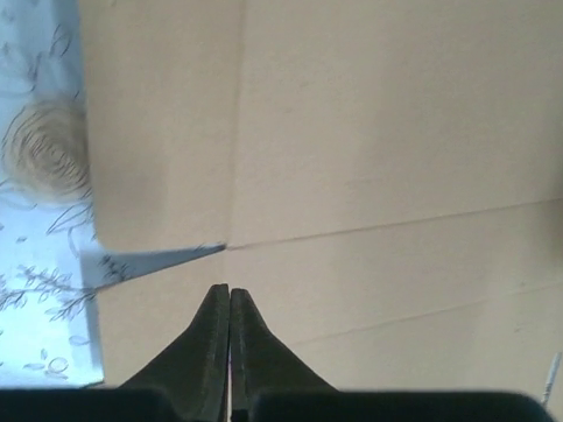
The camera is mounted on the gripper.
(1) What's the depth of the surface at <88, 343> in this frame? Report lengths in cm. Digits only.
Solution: 20.9
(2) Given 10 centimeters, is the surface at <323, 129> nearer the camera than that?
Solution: No
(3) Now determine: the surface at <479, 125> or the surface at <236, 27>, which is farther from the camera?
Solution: surface at <479, 125>
